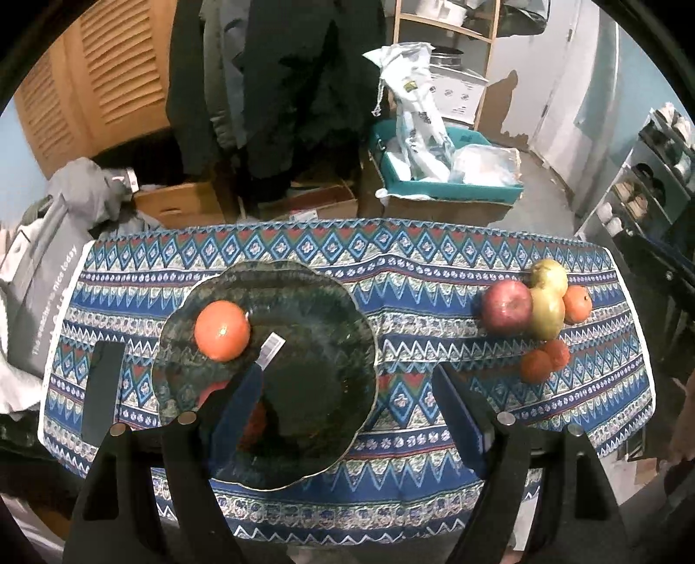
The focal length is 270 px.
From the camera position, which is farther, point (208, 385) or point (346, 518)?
point (208, 385)

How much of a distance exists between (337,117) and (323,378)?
539mm

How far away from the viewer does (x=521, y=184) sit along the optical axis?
0.505 m

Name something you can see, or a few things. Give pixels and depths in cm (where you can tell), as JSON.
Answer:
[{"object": "red apple", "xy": [256, 423]}, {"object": "white label", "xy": [269, 349], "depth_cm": 29.3}, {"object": "teal crate", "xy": [447, 182], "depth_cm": 48.4}, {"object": "grey bag", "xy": [39, 303]}, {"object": "table stand cardboard boxes", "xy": [182, 203], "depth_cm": 69.7}, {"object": "dark glass plate", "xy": [313, 360]}]

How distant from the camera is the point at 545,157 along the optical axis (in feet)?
4.259

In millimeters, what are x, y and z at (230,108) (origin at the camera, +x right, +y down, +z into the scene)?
(-228, -366, 400)

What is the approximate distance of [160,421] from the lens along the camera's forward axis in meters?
0.229

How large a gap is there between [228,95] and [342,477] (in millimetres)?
631

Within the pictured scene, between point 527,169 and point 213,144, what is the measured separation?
172.0cm

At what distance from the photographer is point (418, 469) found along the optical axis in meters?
0.206

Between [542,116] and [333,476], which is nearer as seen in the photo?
[333,476]

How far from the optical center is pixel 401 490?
0.653ft

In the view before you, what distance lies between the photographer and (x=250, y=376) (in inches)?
3.82

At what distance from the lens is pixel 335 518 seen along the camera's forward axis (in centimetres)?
18.6

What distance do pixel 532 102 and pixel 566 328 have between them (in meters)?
1.741

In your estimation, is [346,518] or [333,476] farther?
[333,476]

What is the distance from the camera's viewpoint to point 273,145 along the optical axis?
465 millimetres

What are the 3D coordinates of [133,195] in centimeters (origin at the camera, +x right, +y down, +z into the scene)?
(-70.7, -32.3, 63.2)
